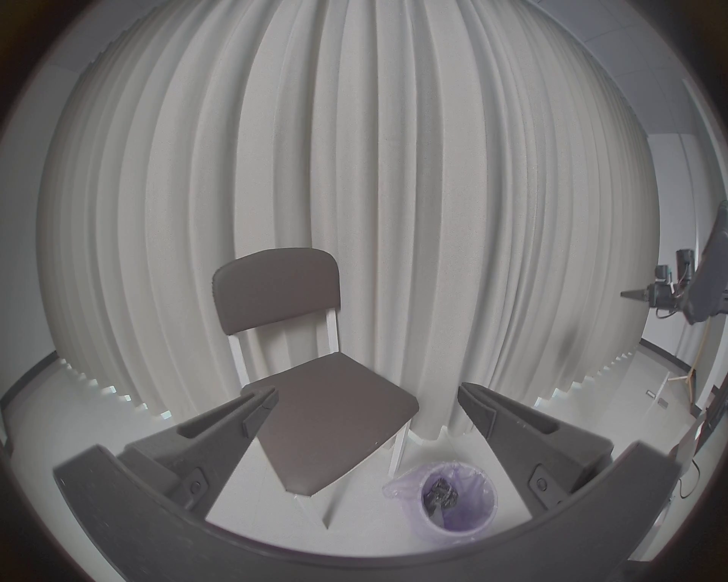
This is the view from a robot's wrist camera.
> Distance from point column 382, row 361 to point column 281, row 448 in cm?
40.8 centimetres
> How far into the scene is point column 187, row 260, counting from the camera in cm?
49.4 centimetres
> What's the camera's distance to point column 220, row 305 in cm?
42.7 centimetres
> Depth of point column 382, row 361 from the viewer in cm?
64.0 centimetres
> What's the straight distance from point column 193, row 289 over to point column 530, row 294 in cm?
123.0 centimetres
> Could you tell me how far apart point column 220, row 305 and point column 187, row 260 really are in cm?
25.6 centimetres
